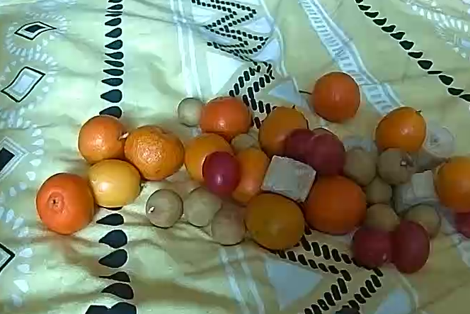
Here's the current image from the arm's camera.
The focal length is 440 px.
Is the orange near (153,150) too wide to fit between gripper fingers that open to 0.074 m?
no
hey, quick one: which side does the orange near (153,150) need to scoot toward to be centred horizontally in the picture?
right
